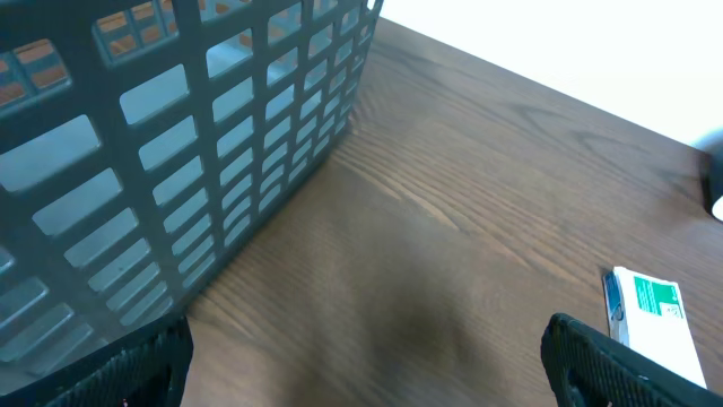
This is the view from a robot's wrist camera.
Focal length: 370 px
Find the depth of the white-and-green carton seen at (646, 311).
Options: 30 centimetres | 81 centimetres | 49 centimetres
30 centimetres
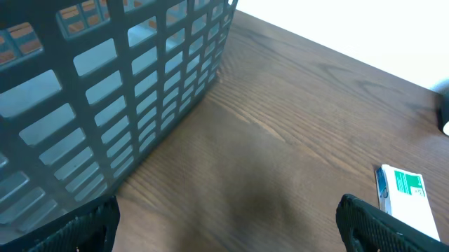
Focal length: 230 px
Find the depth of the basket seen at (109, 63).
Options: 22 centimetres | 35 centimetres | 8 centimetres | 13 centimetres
13 centimetres
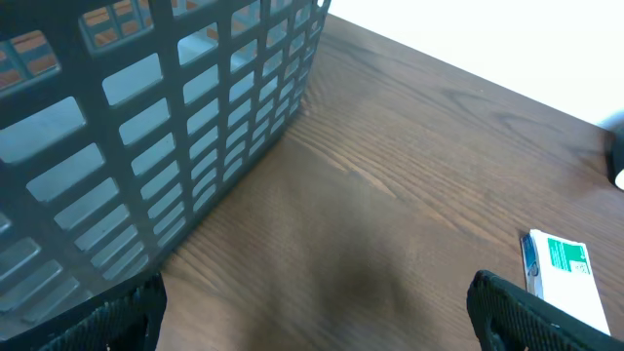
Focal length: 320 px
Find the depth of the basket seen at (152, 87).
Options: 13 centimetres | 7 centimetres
13 centimetres
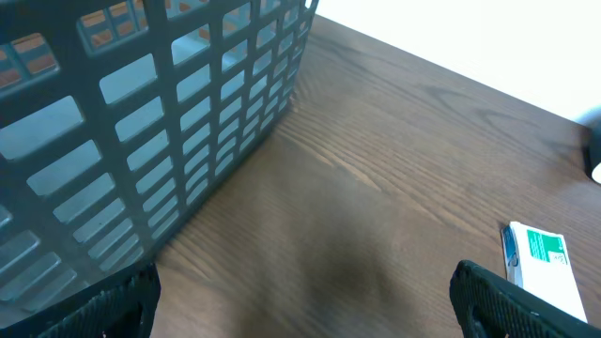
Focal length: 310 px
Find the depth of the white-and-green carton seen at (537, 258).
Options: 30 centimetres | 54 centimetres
30 centimetres
